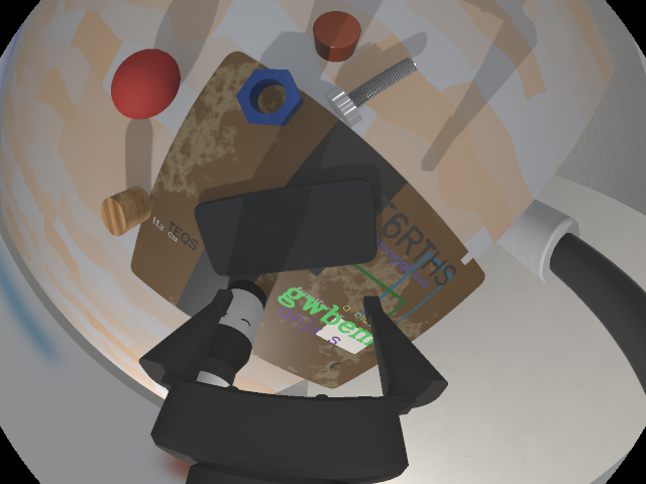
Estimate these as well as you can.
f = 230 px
> Report the depth value at the bottle at (x=234, y=335). Tell me briefly.
Around 15.3 centimeters.
> is the camera less than 20 centimeters away from the ball at (x=145, y=84)
Answer yes or no.
Yes.
> Estimate the camera's range to the nut at (x=257, y=87). Tell me briefly.
Roughly 12.9 centimeters.
> Tell me whether the phone at (x=290, y=228) is closer to the camera than the point at (x=529, y=325). Answer yes or no.
Yes.
